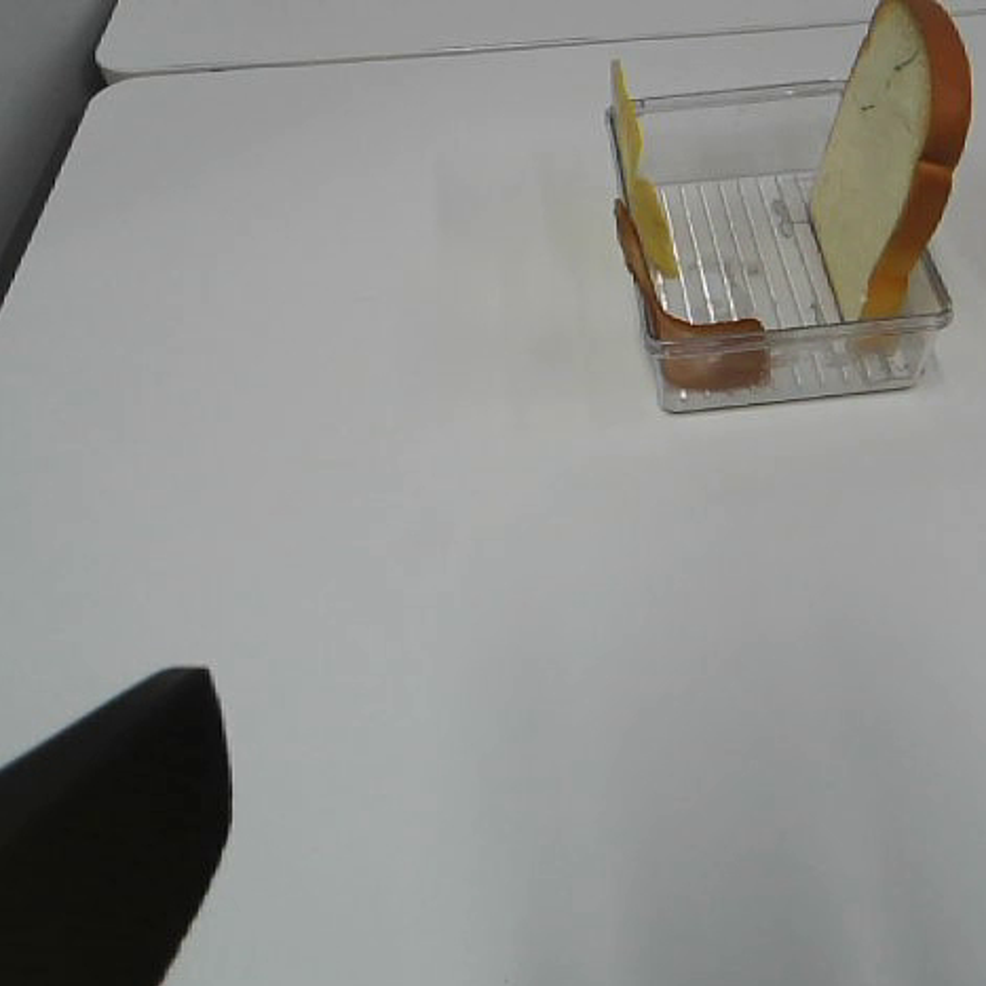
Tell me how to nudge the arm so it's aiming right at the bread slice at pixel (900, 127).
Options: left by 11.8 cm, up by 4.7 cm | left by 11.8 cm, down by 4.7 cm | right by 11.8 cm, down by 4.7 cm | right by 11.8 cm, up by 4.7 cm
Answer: right by 11.8 cm, up by 4.7 cm
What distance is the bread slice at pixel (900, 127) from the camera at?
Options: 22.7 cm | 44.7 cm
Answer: 44.7 cm
